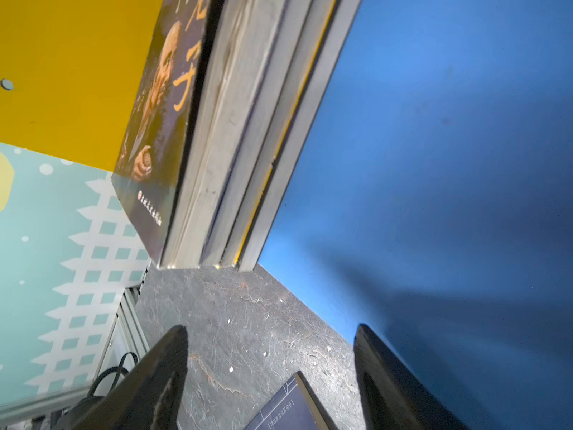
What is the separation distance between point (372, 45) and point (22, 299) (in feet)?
2.43

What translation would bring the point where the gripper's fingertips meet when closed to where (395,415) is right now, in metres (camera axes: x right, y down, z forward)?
(0.037, 0.002, -0.028)

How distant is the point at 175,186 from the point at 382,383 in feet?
0.34

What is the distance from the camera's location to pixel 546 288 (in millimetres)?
82

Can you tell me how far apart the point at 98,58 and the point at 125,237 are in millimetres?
518

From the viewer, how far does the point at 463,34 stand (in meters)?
0.10

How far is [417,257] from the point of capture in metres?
0.10

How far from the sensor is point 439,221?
0.10 m

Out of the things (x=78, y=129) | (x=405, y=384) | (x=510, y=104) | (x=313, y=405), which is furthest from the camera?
(x=313, y=405)

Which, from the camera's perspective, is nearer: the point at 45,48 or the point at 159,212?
the point at 159,212

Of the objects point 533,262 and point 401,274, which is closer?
point 533,262

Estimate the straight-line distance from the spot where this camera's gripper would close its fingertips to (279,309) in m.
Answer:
0.23

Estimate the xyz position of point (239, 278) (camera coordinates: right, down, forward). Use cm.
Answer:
(-7.3, 9.0, 36.4)

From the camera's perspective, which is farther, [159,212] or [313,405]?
[313,405]

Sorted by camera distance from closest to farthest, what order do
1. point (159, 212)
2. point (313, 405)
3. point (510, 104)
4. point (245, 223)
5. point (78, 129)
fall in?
point (510, 104) → point (159, 212) → point (245, 223) → point (78, 129) → point (313, 405)

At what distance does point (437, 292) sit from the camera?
3.86 inches

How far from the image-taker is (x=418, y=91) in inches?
4.41

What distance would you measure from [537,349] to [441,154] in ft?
0.22

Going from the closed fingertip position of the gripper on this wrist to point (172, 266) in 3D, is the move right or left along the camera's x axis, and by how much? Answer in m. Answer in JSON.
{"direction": "left", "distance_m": 0.046}

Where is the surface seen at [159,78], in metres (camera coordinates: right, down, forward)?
(-0.083, -0.083, 0.147)

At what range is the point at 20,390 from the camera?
0.53m

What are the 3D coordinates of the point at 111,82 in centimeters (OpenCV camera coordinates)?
(-13.9, -9.8, 17.7)

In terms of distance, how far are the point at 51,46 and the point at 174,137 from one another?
0.439 feet

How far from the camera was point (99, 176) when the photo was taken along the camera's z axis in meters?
0.49

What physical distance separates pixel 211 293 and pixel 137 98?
30.0 cm

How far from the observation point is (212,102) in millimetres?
101

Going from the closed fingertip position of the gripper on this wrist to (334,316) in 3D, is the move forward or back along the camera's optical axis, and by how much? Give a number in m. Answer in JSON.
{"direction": "forward", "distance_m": 0.026}
